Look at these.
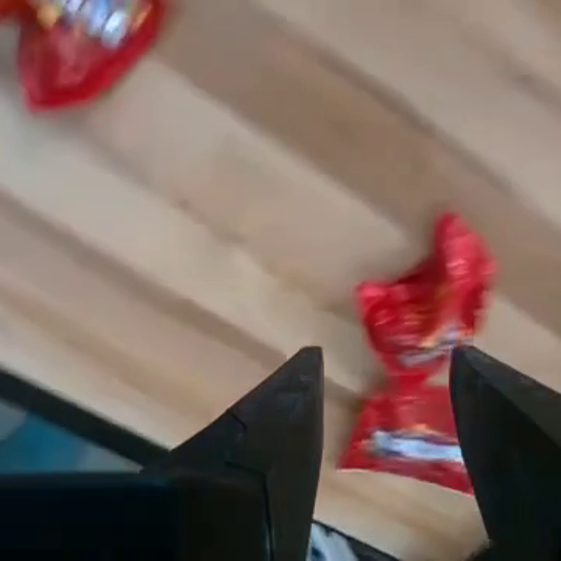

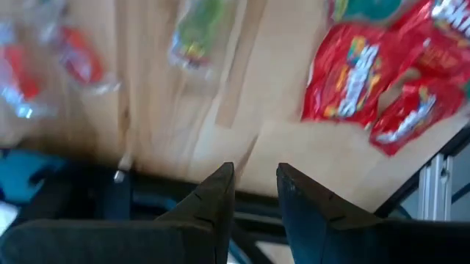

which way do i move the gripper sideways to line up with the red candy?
Right.
